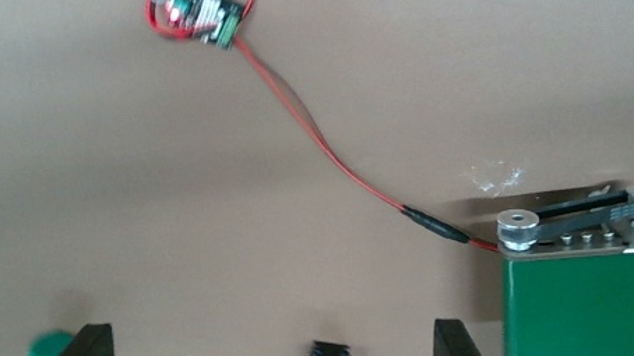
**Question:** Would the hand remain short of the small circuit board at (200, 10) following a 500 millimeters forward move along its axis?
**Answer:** Nope

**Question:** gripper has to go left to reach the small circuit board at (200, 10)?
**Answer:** Yep

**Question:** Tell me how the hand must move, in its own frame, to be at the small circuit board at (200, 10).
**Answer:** Left by 71 millimeters, up by 127 millimeters, forward by 239 millimeters

